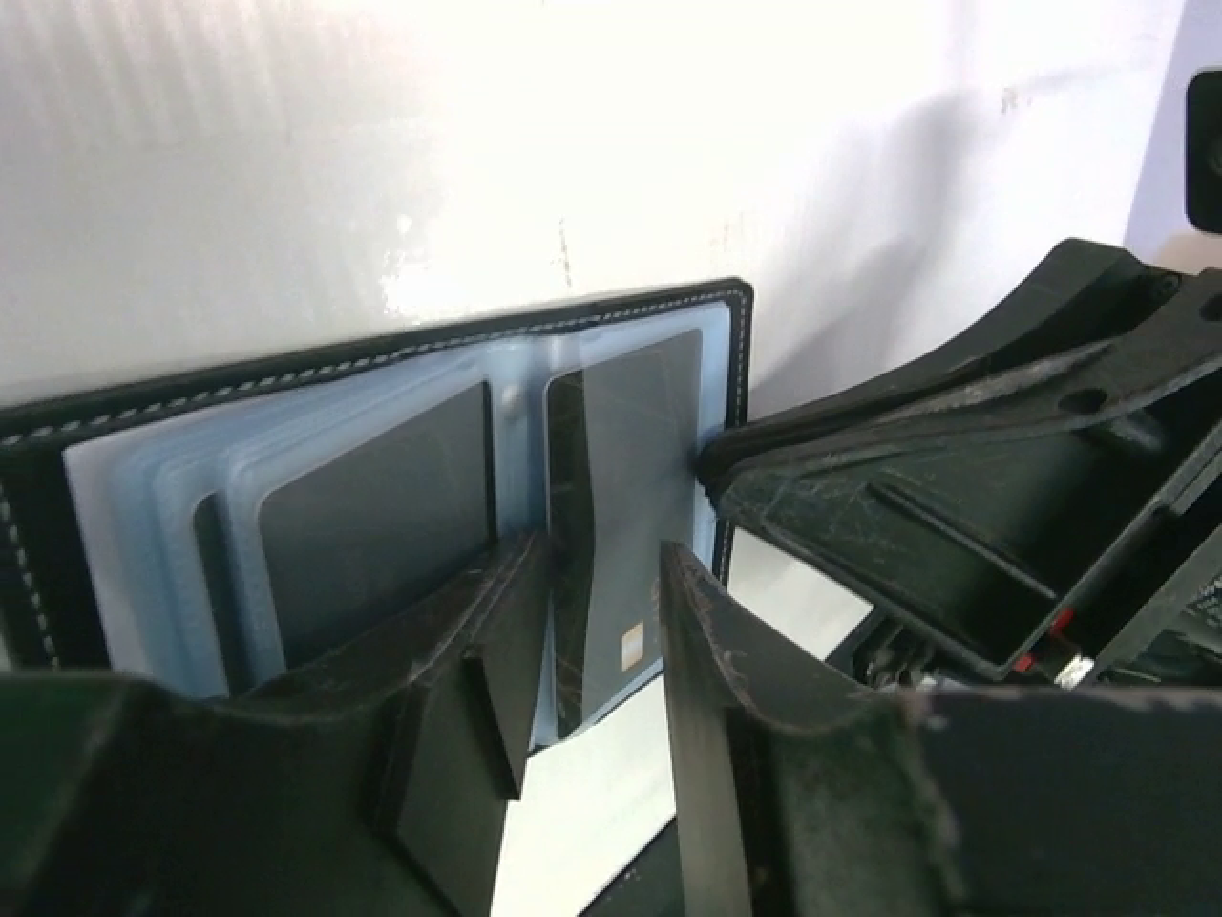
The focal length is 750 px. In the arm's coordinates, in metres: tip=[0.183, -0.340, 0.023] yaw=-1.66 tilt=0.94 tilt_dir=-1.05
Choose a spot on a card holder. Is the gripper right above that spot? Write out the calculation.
Card holder: pixel (48, 597)
Going straight down, the gripper lands at: (583, 540)
Error right in the picture ~ -0.083 m
Error up in the picture ~ 0.024 m, after correcting for the viewing angle (in raw pixels, the point is below the landing spot)
Picture right, in the arm's axes = (cos(yaw), sin(yaw)) = (cos(-1.66), sin(-1.66)) = (-0.089, -0.996)
Picture up, in the arm's axes = (-sin(yaw), cos(yaw)) = (0.996, -0.089)
Move = error right * picture right + error up * picture up = -0.083 * (-0.089, -0.996) + 0.024 * (0.996, -0.089) = (0.031, 0.081) m
Goal = tip + move = (0.183, -0.340) + (0.031, 0.081) = (0.214, -0.259) m
Distance to move = sqrt(0.031**2 + 0.081**2) = 0.087 m
Lined up (within 0.02 m)? 0.087 >= 0.02, so no
